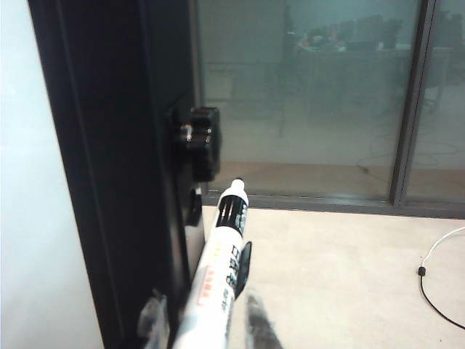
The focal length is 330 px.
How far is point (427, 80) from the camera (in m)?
1.592
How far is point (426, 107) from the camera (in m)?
1.641
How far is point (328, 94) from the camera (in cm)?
164.4
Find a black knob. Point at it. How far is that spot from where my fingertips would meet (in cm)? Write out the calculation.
Where the fingertips would meet: at (205, 302), depth: about 9.6 cm
Black knob: at (200, 134), depth: about 8.6 cm
Forward = object depth - fingertip depth = 8.6 - 9.6 = -1.0 cm
Right of the fingertips: about 0.0 cm
Down from the fingertips: about -4.7 cm
Distance = sqrt(forward^2 + right^2 + down^2) = sqrt((-1.0)^2 + 0.0^2 + (-4.7)^2) = 4.8 cm
